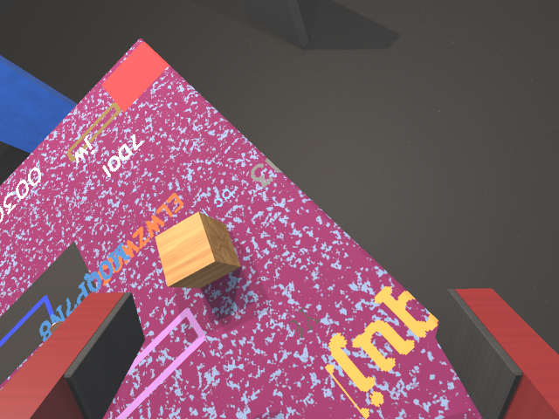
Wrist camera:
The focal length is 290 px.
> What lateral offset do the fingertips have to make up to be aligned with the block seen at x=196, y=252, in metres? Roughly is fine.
Left 0.04 metres.
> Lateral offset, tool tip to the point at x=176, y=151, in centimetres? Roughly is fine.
Left 8 centimetres.
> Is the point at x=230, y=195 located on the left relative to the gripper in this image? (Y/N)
Y.
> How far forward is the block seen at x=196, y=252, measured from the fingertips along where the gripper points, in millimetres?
~48 millimetres.
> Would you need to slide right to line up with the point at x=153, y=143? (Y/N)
N.
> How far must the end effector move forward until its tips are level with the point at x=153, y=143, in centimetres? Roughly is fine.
~14 centimetres.
